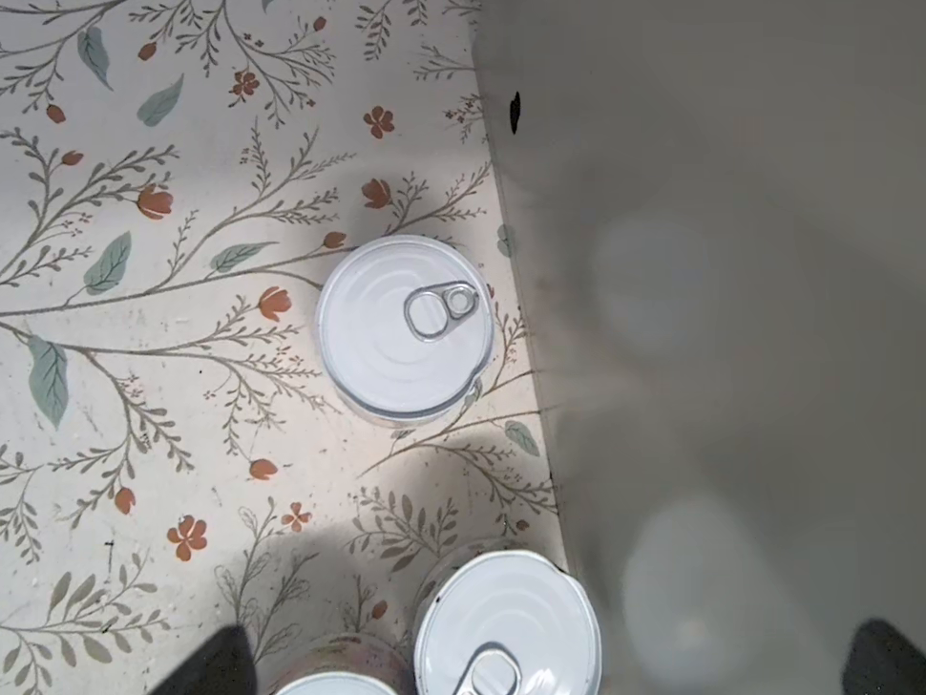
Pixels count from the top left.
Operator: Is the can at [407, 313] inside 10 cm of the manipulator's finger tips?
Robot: no
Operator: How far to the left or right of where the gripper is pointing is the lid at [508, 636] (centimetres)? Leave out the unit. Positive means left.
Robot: 1.5
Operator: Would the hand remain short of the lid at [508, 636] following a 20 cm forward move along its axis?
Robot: no
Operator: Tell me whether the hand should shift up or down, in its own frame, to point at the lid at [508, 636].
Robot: down
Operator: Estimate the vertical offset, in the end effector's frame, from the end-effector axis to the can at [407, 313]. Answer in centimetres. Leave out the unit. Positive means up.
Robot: -4.3
